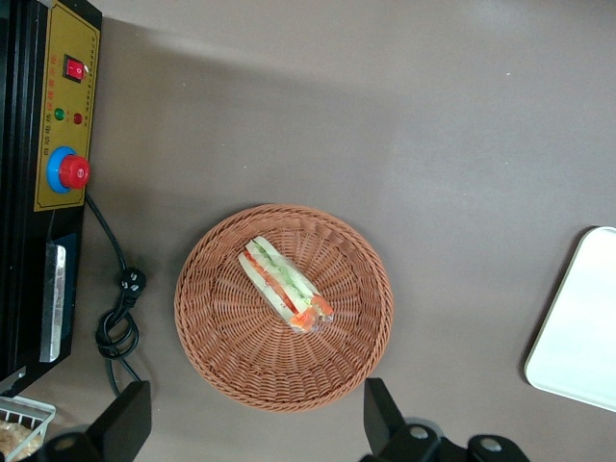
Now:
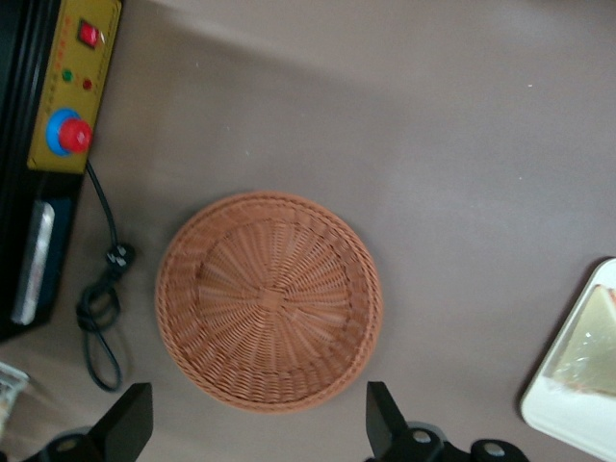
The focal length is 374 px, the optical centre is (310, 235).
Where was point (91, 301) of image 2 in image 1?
[110, 328]
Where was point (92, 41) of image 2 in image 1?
[78, 75]
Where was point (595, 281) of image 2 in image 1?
[581, 250]
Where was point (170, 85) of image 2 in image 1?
[159, 107]
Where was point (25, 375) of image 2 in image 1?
[52, 407]
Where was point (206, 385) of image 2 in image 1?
[235, 393]
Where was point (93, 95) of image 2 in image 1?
[84, 127]
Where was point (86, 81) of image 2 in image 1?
[76, 115]
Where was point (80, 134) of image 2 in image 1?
[79, 170]
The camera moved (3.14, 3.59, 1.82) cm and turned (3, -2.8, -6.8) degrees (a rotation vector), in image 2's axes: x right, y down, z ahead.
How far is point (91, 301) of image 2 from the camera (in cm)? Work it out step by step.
In image 1: (110, 328)
Lens distortion: small
Corrected for the turn = (110, 328) rotated by (-3, 2.8, 6.8) degrees = (120, 323)
Parallax in x = 120 - 91 = 29 px
Pixels from centre = 120 - 310 = -190 px
Depth = (focal length * move right - pixels from centre * move ahead) / parallax = (374 * 3.14 - (-190) * 1.82) / 29 = (1174.36 - (-345.8)) / 29 = 1520.16 / 29 = 52.4 cm
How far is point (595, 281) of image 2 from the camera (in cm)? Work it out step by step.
In image 1: (581, 250)
Lens distortion: small
Corrected for the turn = (581, 250) rotated by (-3, 2.8, 6.8) degrees = (607, 305)
Parallax in y = 305 - 281 = 24 px
Pixels from centre = 305 - 235 = 70 px
Depth = (focal length * move down - pixels from centre * move ahead) / parallax = (374 * 3.59 - 70 * 1.82) / 24 = (1342.66 - 127.4) / 24 = 1215.26 / 24 = 50.6 cm
